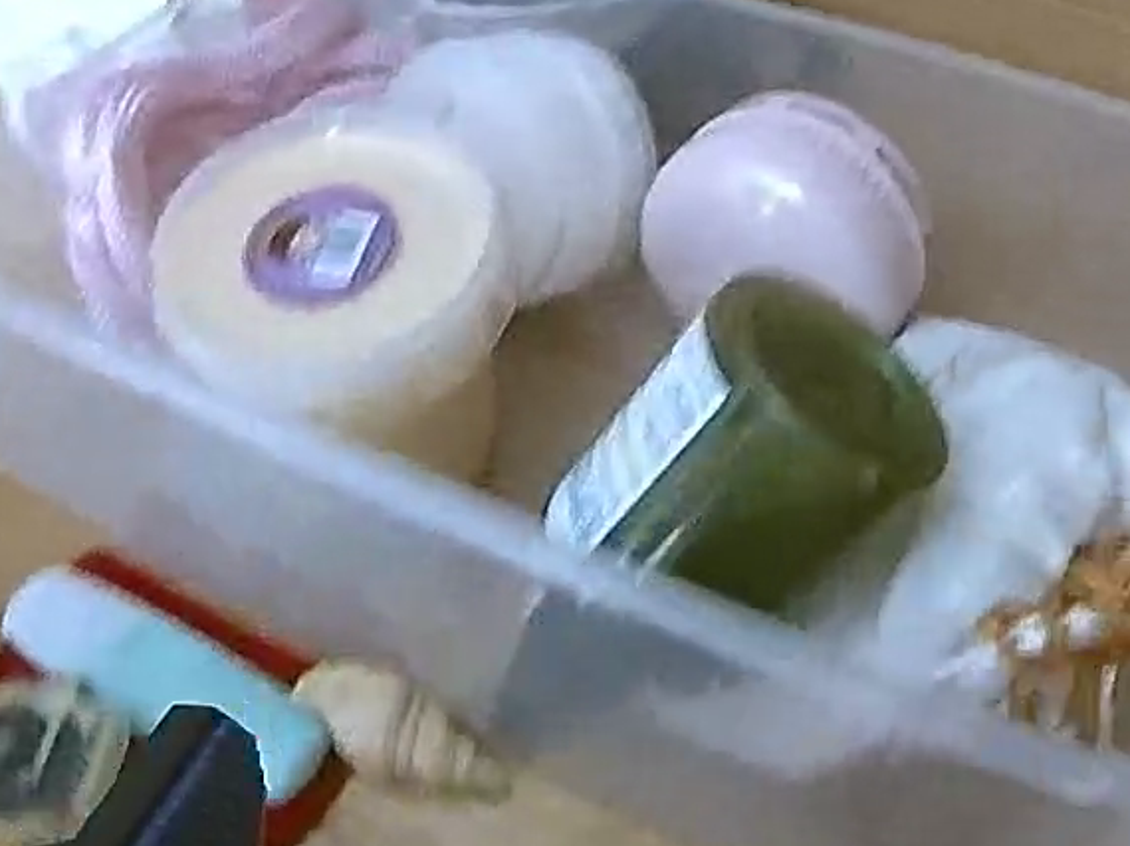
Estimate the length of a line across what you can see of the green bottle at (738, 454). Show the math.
Actual span: about 3.7 cm
Edge pixels: (647, 379), (847, 544)
Apparent span = sqrt((847 - 647)^2 + (544 - 379)^2) = 259 px
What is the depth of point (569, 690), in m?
0.18
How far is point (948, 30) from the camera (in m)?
0.37
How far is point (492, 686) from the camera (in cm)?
19.5
